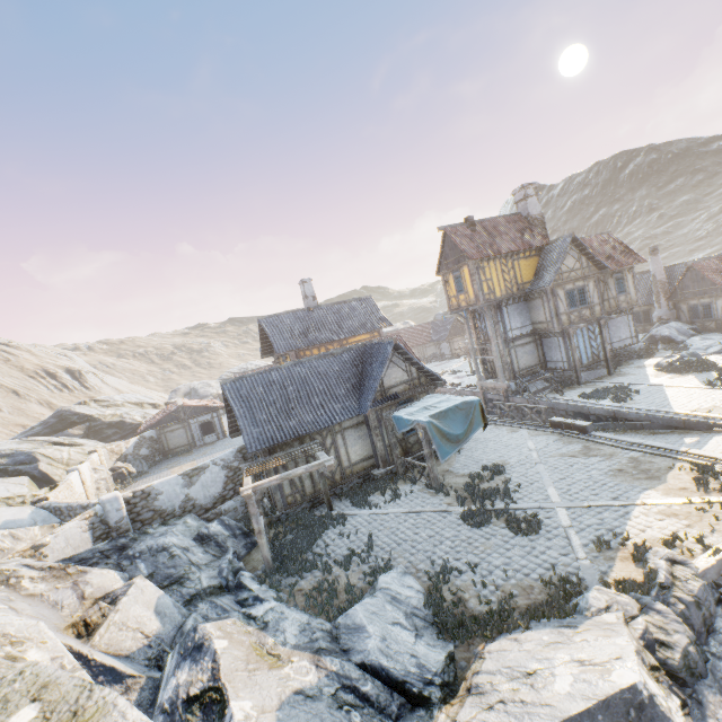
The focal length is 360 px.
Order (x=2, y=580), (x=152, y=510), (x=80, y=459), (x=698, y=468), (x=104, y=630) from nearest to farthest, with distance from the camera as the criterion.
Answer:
(x=104, y=630) → (x=2, y=580) → (x=698, y=468) → (x=152, y=510) → (x=80, y=459)

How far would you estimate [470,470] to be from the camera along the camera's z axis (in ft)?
52.2

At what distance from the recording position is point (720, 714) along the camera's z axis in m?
6.15

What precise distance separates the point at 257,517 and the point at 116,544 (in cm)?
515

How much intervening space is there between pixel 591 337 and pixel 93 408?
50791 millimetres

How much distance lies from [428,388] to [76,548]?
15874mm

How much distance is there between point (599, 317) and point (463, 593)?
73.6 ft

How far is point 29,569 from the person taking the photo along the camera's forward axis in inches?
382

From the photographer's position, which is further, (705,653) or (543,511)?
(543,511)

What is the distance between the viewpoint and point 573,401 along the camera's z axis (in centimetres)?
2134

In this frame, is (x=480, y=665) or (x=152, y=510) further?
(x=152, y=510)

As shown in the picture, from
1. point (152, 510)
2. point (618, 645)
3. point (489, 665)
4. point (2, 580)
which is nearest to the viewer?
point (618, 645)

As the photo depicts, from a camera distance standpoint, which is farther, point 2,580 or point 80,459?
point 80,459

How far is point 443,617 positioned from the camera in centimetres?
834

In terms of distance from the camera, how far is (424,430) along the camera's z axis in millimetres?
14648

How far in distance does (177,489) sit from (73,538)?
3.79 meters

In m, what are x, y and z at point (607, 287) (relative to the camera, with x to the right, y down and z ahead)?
(18.12, -5.43, 26.53)

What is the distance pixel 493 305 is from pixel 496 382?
5.68 meters

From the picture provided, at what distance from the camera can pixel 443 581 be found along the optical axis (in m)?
9.66

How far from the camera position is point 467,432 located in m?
15.3

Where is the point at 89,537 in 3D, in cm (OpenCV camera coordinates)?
(-1008, 656, 1341)

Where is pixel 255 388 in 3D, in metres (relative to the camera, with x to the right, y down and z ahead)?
(-4.91, 1.29, 16.80)

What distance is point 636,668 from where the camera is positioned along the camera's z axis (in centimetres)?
574
